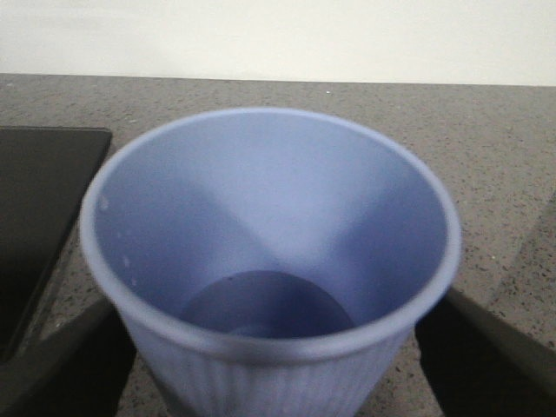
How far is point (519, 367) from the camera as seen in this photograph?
0.242 feet

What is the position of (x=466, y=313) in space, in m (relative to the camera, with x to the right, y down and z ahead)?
(0.040, 0.025, 0.094)

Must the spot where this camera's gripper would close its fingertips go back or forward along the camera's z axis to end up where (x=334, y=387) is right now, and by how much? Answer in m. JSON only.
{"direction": "back", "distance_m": 0.043}

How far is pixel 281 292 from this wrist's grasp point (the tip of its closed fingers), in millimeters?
37

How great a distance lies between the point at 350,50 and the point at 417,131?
0.112 meters

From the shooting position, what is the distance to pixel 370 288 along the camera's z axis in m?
0.128

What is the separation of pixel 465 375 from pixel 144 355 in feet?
0.222

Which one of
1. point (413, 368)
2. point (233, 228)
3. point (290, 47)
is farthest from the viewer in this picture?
point (290, 47)

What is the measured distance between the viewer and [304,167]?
5.16 inches

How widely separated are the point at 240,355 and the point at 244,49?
1.233 feet

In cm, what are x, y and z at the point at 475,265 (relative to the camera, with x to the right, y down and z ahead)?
(10.8, 3.6, 23.7)

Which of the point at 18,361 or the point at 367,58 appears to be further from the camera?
the point at 367,58

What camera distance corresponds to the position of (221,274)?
151 mm

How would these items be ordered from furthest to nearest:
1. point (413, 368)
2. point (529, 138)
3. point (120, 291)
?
1. point (529, 138)
2. point (413, 368)
3. point (120, 291)

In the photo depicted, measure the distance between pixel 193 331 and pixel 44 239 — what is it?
194mm

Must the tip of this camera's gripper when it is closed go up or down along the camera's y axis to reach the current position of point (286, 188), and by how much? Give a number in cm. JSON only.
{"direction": "up", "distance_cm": 3.5}

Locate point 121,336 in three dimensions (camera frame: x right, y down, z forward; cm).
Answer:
(-3.8, 3.3, 10.2)

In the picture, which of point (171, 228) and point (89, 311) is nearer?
point (89, 311)

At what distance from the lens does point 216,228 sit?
14.1 cm

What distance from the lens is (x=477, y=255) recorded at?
0.243 meters

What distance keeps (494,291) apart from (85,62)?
378 millimetres

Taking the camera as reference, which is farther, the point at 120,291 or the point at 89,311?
the point at 89,311

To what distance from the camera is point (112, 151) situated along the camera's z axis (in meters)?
0.301

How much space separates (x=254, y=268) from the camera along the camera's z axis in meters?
0.155

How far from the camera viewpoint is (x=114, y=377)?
0.323 feet

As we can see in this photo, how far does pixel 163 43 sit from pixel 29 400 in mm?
372

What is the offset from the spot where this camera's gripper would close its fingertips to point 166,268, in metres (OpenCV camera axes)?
(-0.034, -0.012, 0.007)
